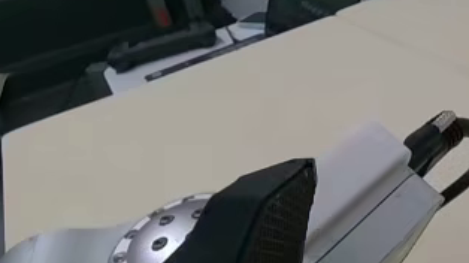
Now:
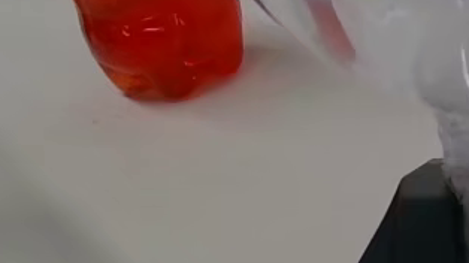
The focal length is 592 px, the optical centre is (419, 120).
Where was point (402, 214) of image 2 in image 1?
on the gripper
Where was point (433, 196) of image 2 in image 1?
on the gripper
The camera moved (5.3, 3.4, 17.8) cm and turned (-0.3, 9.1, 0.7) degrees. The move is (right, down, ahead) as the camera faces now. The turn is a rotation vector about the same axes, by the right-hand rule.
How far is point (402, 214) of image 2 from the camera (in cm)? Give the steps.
Match in image 1: it moves with the camera, so can't triangulate
Depth by eye ≈ 7.3 cm
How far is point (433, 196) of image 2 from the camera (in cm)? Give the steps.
Match in image 1: it moves with the camera, so can't triangulate
Depth by eye ≈ 7.6 cm
